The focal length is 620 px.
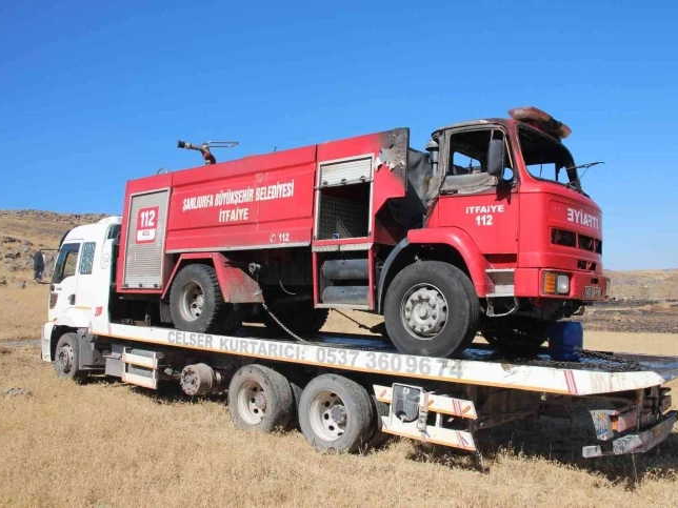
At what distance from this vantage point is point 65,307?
11.8 m

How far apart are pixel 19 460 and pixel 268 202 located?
13.4ft

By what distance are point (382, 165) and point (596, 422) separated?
341 cm

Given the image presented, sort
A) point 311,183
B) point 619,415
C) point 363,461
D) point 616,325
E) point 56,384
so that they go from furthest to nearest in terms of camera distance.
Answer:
point 616,325 → point 56,384 → point 311,183 → point 363,461 → point 619,415

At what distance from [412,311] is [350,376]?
1217 millimetres

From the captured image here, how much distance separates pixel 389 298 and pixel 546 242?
1.74 m

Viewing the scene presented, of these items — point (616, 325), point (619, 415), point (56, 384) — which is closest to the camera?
point (619, 415)

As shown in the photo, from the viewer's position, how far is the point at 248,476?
5.69 meters

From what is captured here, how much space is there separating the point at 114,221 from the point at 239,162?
387cm

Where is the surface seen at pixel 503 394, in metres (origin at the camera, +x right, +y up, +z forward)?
(1.70, -1.45, 6.32)

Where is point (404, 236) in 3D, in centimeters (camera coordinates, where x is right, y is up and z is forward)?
(78, 21, 729)

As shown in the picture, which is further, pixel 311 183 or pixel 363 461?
pixel 311 183

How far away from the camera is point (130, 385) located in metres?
11.7

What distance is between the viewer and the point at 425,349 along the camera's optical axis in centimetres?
626

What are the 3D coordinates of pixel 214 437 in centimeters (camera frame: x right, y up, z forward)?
(-146, -215, 729)

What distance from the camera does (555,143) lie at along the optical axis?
7.03 meters

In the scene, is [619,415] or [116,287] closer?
[619,415]

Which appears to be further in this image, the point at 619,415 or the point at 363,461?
the point at 363,461

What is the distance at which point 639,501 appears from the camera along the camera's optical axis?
17.5 ft

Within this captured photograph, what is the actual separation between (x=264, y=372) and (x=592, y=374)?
4.11 meters

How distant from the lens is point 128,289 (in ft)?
34.1

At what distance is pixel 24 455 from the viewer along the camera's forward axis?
246 inches

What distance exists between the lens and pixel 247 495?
519cm
